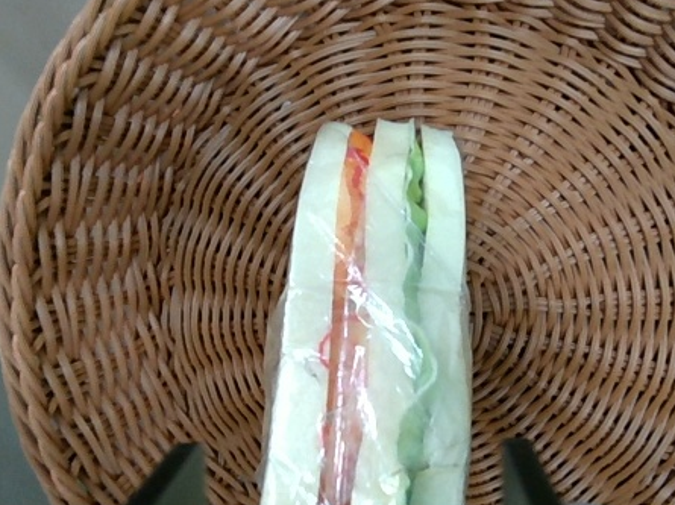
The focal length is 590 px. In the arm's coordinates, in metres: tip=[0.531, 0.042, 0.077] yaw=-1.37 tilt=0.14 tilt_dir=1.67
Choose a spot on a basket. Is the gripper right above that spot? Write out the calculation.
Basket: pixel (631, 170)
Going straight down, the gripper lands at: (347, 429)
Offset right in the image ≈ 0.090 m
Offset up in the image ≈ 0.068 m
Image right, in the arm's axes = (cos(yaw), sin(yaw)) = (cos(-1.37), sin(-1.37)) = (0.199, -0.980)
Image up, in the arm's axes = (-sin(yaw), cos(yaw)) = (0.980, 0.199)
Move = offset right * image right + offset up * image up = 0.090 * (0.199, -0.980) + 0.068 * (0.980, 0.199) = (0.085, -0.075) m
Goal = tip + move = (0.531, 0.042) + (0.085, -0.075) = (0.616, -0.033) m
Length of the move = sqrt(0.085^2 + (-0.075)^2) = 0.113 m
Lined up (within 0.02 m)? 0.113 >= 0.02, so no
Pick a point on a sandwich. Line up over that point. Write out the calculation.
Sandwich: pixel (372, 382)
Going straight down, the gripper lands at: (347, 429)
Offset right in the image ≈ 0.010 m
Offset up in the image ≈ 0.019 m
Image right, in the arm's axes = (cos(yaw), sin(yaw)) = (cos(-1.37), sin(-1.37)) = (0.199, -0.980)
Image up, in the arm's axes = (-sin(yaw), cos(yaw)) = (0.980, 0.199)
Move = offset right * image right + offset up * image up = 0.010 * (0.199, -0.980) + 0.019 * (0.980, 0.199) = (0.021, -0.006) m
Goal = tip + move = (0.531, 0.042) + (0.021, -0.006) = (0.552, 0.036) m
Length of the move = sqrt(0.021^2 + (-0.006)^2) = 0.022 m
Lined up before the move (within 0.02 m)? 0.022 >= 0.02, so no
